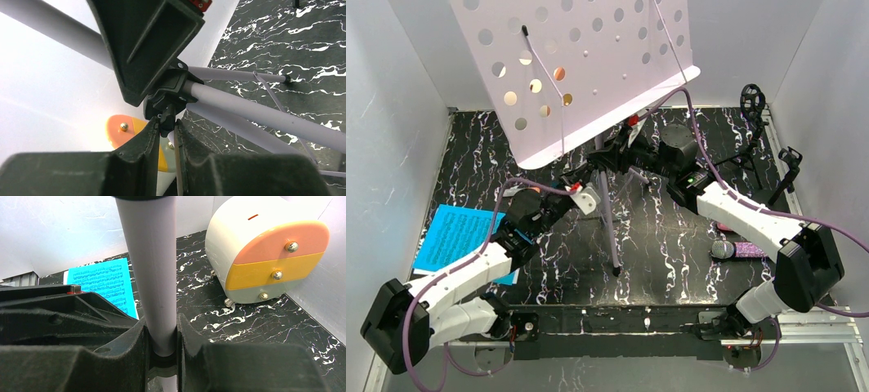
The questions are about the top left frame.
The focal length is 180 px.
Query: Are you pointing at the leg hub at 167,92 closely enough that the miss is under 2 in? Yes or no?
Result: Yes.
